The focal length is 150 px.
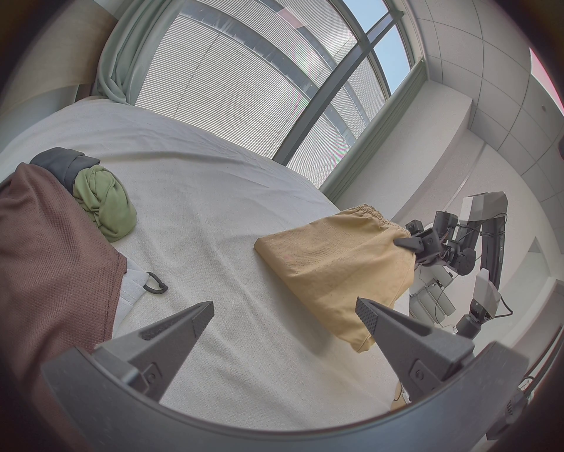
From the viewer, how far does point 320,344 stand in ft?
0.68

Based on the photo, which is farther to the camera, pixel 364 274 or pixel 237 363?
pixel 364 274

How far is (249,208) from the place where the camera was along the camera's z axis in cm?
40.8

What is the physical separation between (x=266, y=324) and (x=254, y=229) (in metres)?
0.21

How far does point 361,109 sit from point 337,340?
207.8 centimetres

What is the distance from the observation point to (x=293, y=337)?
7.82 inches

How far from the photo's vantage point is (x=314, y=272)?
0.21m

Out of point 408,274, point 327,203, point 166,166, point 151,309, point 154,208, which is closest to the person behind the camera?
point 151,309

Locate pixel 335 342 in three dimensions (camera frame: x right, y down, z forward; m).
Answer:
(0.099, 0.210, 0.225)

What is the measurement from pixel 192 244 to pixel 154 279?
0.280 ft

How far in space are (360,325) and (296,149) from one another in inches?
60.78

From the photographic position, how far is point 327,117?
1.29 m

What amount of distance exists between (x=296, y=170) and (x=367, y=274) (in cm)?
158.6

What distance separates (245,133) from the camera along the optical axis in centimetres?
114.2

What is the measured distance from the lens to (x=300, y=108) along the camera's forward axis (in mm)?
1197

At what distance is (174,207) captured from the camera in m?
0.25

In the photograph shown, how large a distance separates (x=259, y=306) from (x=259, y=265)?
80 millimetres

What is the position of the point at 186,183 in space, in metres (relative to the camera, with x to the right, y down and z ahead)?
(-0.225, -0.102, 0.322)

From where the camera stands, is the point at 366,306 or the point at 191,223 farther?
the point at 191,223

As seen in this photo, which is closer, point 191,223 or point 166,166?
point 191,223

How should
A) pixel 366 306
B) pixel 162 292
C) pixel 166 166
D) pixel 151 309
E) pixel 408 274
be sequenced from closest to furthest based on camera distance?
pixel 366 306, pixel 151 309, pixel 162 292, pixel 408 274, pixel 166 166

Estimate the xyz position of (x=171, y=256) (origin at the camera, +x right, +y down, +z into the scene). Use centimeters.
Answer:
(-15.6, 4.3, 18.5)

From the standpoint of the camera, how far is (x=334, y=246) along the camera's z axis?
0.26 metres
